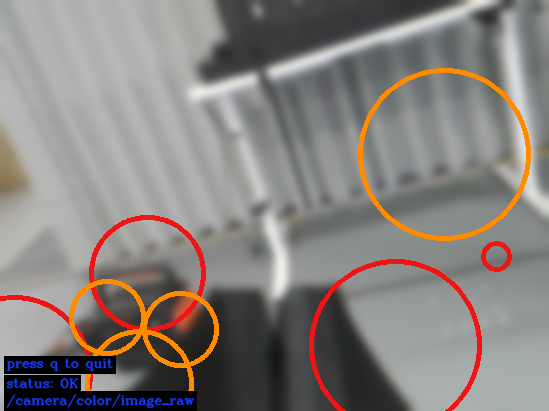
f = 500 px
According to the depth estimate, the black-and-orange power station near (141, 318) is 1.6 metres from the camera.
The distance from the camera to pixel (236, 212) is 2.6 metres.
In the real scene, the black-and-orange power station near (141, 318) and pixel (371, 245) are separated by 1.0 metres, point to point.
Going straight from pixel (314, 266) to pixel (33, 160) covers 1.5 metres.
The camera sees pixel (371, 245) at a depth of 2.1 metres.
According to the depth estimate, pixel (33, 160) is 2.5 metres from the camera.
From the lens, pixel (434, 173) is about 2.4 metres away.
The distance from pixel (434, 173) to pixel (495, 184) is 0.3 metres.
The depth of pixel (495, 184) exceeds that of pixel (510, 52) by 0.4 metres.
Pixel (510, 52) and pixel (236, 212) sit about 1.4 metres from each other.
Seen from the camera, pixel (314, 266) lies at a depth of 2.1 metres.
